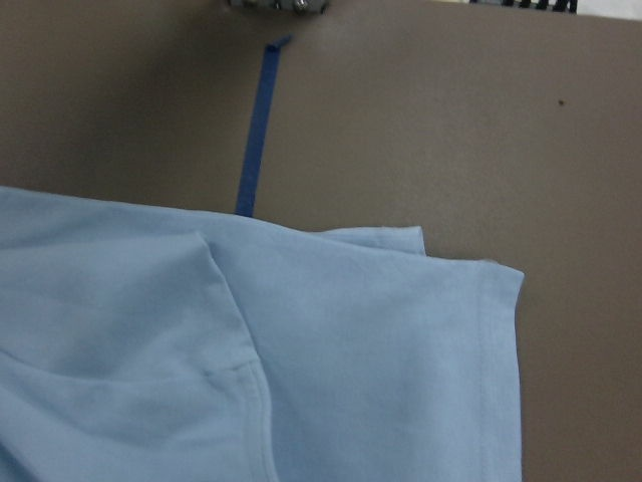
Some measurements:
- farther item, point (543, 460) vs point (430, 100): Point (430, 100).
- point (161, 92) depth: 11.2 inches.
- point (174, 164) vs point (17, 413) nearer: Point (17, 413).
